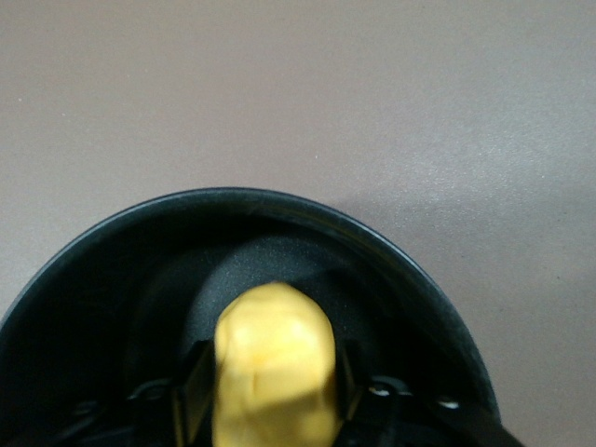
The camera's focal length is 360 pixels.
> What's the distance to the yellow potato from the camera position? In centimetres, please. Leave out the unit.
13.8
> Distance of the point at [193, 306] from the lens? In centimetres, please. Leave out the unit.
18.5
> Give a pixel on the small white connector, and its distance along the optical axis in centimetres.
not in frame
